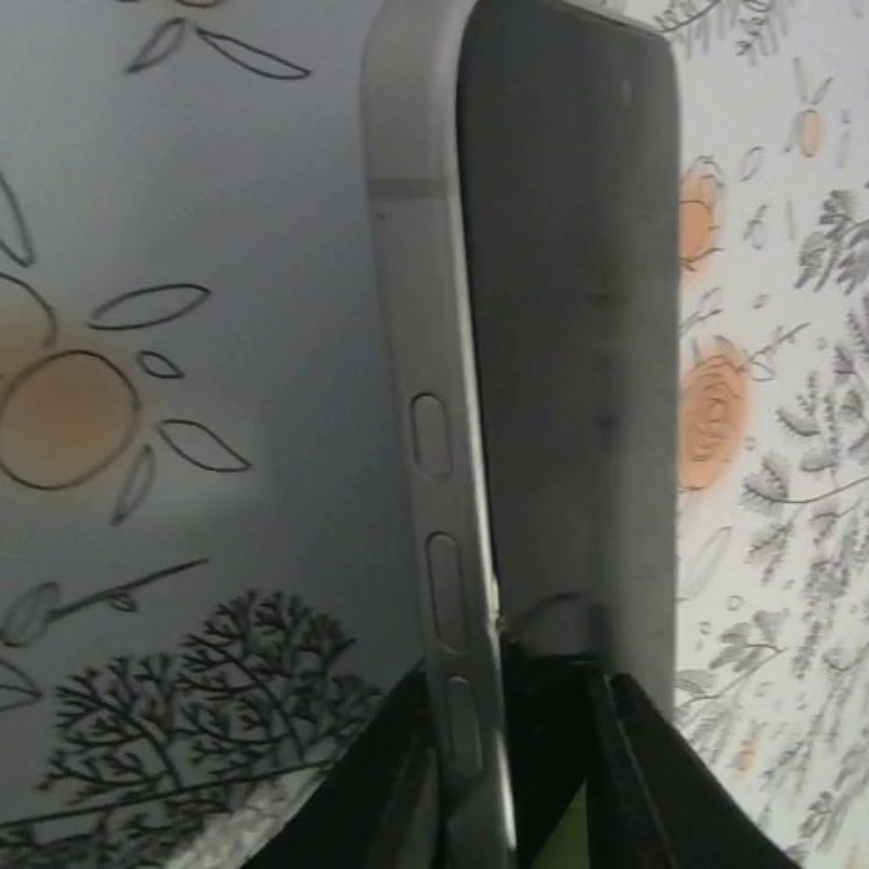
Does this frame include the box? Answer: no
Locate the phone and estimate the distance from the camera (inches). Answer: x=560, y=326, 3.8 inches
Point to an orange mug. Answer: orange mug not found
